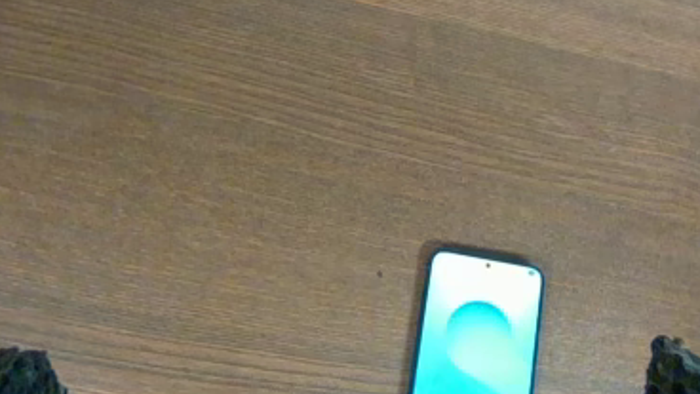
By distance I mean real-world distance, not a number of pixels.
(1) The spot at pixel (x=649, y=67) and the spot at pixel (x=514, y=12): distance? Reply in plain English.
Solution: The distance is about 4.3 inches.
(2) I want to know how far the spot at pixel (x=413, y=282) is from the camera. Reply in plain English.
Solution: Estimated at 15.7 inches.
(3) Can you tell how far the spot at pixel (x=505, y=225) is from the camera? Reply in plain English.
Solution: Around 16.2 inches.
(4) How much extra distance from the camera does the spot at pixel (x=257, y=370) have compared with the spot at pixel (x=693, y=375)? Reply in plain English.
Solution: The spot at pixel (x=257, y=370) is farther by 11.5 inches.
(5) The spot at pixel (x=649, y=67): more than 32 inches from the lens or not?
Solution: No.
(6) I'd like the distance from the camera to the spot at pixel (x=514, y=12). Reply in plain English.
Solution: Depth: 17.4 inches.
